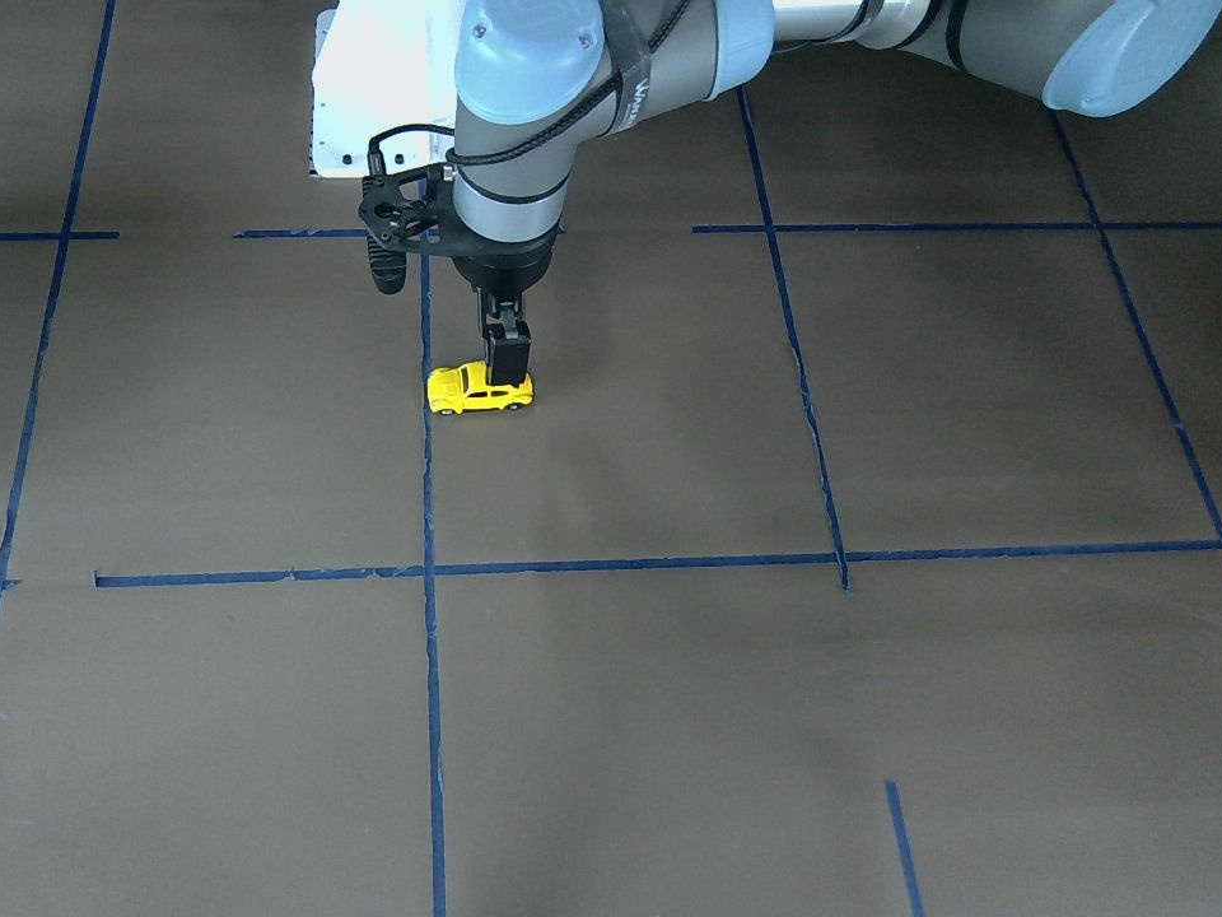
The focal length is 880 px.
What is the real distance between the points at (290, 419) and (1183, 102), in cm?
119.8
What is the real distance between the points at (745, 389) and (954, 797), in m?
0.426
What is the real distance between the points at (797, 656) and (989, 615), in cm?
19.9
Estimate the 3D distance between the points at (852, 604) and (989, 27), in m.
0.502
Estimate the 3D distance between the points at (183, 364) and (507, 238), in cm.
47.7
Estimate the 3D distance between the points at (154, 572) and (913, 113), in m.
1.048
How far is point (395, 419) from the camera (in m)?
0.897
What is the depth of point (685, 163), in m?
1.060
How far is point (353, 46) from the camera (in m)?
1.009
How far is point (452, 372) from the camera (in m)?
0.893
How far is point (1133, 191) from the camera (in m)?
1.071
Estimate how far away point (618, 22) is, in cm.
48.3
